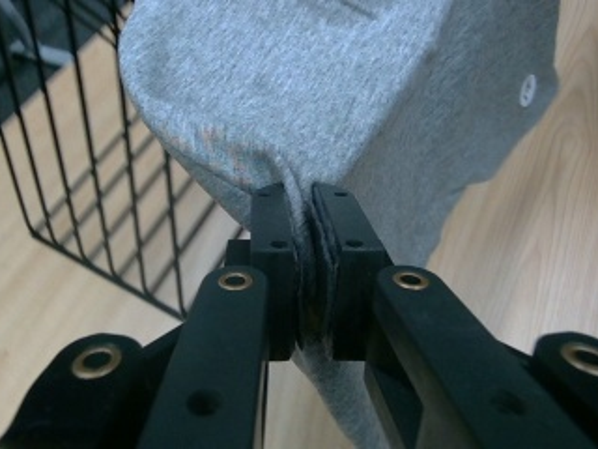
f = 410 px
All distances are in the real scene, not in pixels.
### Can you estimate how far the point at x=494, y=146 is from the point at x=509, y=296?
~3.9 inches

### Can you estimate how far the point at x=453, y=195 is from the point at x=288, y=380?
~5.5 inches

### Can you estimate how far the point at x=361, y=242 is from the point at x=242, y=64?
~3.5 inches

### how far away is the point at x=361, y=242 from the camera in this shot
3.4 inches.

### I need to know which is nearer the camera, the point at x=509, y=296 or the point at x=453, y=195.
The point at x=453, y=195 is the nearer one.

